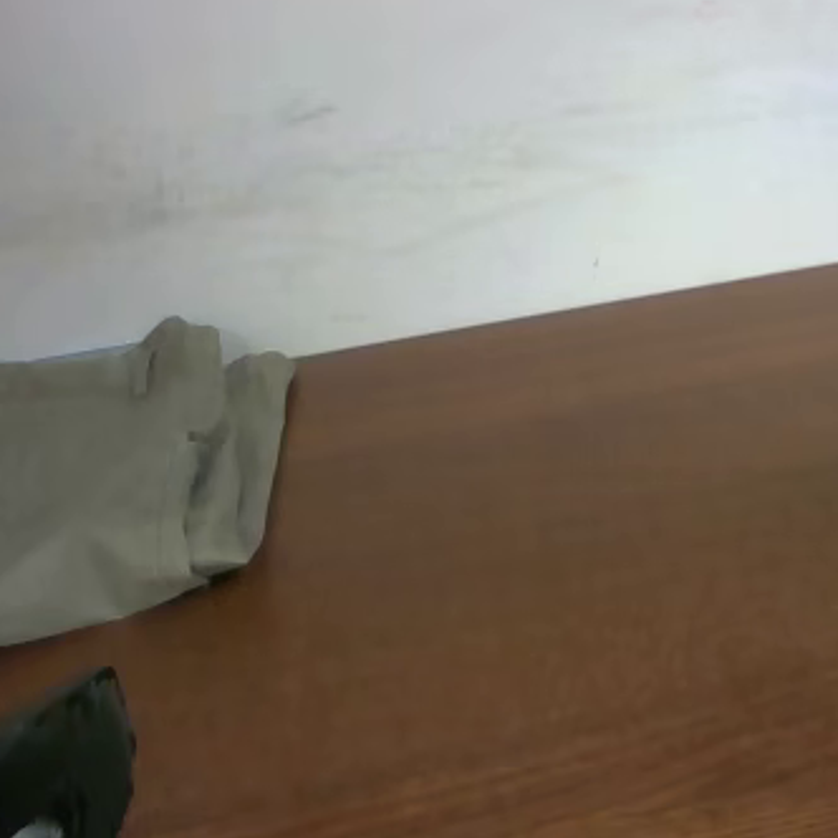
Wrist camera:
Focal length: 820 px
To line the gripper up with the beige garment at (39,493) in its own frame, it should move 26.1 cm to the left and 15.4 cm down.
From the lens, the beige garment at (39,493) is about 43.0 cm away.
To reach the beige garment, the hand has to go left.
